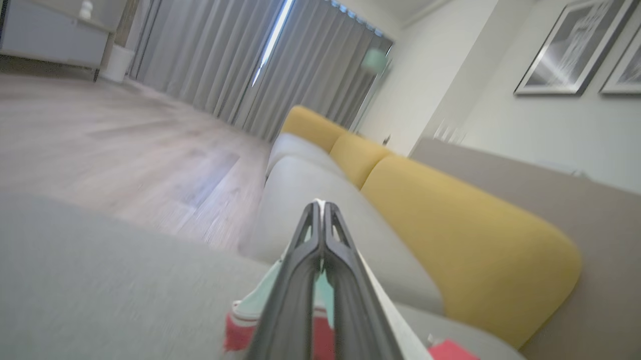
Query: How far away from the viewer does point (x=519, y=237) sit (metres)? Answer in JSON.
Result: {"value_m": 0.67}
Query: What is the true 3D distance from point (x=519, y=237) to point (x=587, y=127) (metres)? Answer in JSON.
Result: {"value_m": 0.92}
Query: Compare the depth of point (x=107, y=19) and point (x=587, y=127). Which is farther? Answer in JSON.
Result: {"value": "point (x=107, y=19)"}
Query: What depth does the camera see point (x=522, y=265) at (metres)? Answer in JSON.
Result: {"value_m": 0.65}
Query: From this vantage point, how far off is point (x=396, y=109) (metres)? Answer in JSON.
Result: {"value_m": 2.45}
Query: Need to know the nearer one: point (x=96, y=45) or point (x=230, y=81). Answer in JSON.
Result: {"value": "point (x=96, y=45)"}
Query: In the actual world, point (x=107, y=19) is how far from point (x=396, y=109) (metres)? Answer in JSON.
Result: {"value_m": 2.98}
